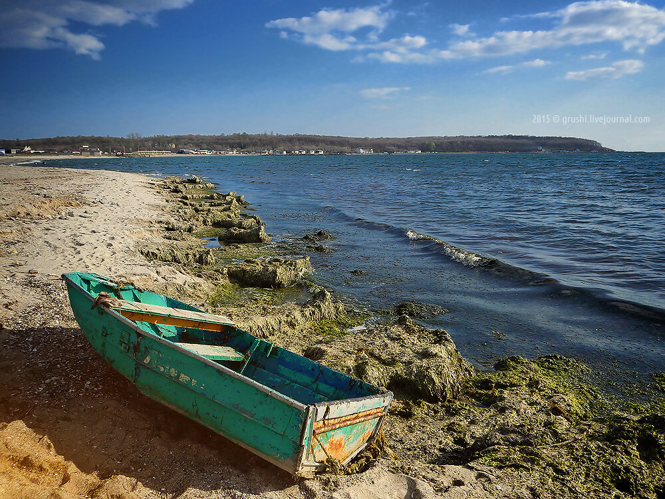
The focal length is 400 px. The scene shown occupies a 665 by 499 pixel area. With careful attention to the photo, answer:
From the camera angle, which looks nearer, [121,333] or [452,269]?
[121,333]

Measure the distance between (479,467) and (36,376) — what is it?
512cm

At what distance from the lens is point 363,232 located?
17281 millimetres

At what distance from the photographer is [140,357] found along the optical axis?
4.52 meters

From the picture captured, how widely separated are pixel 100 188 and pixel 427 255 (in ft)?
62.0

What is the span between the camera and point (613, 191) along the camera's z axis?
94.8 feet

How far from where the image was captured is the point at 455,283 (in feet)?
34.7

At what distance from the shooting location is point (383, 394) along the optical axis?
171 inches

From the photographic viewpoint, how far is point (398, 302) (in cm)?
902

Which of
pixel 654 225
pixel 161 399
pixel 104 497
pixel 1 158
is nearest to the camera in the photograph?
pixel 104 497

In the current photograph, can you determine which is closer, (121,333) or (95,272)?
(121,333)

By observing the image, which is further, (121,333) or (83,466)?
(121,333)

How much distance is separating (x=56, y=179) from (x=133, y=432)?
28.4 m

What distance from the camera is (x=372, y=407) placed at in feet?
13.9

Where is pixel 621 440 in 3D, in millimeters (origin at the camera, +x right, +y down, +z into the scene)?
(3225, 2127, 4512)

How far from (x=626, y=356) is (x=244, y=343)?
6.33 meters

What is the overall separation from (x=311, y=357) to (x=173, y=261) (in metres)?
5.57

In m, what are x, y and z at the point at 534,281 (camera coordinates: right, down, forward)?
(5.33, 0.83, 10.65)

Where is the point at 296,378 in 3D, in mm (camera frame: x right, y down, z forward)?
(-455, 1617, 5078)

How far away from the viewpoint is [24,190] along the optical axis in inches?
721

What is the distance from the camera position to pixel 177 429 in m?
4.37

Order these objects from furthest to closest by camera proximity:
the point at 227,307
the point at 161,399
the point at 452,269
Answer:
the point at 452,269 > the point at 227,307 > the point at 161,399

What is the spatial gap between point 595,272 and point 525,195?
1935cm
